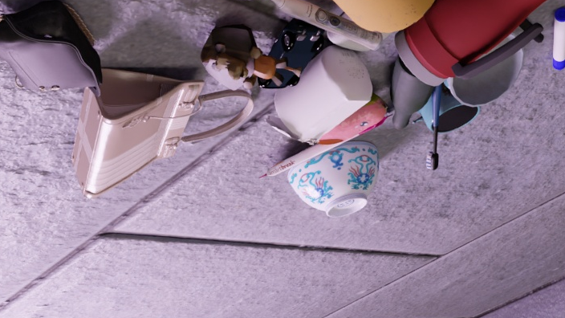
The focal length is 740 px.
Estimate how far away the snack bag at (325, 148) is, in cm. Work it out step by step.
Opposite edges: (261, 176), (391, 114)
Physical size ≈ 20.0 cm
Apparent size = √((391 - 261)² + (176 - 114)²) = 144 px
Distance = focal length · physical size / apparent size = 740 · 20.0 / 144 = 102.8 cm
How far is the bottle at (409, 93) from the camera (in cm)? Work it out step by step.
Opposite edges: (399, 57), (399, 129)
Physical size ≈ 9.1 cm
Apparent size = 129 - 57 = 72 px
Distance = focal length · physical size / apparent size = 740 · 9.1 / 72 = 93.5 cm
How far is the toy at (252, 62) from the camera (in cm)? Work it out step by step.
Opposite edges: (213, 28), (281, 84)
Physical size ≈ 9.0 cm
Apparent size = √((281 - 213)² + (84 - 28)²) = 88 px
Distance = focal length · physical size / apparent size = 740 · 9.0 / 88 = 75.7 cm
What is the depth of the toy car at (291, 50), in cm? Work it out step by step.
Opposite edges: (314, 26), (262, 87)
Physical size ≈ 8.6 cm
Apparent size = √((314 - 262)² + (87 - 26)²) = 80 px
Distance = focal length · physical size / apparent size = 740 · 8.6 / 80 = 79.5 cm
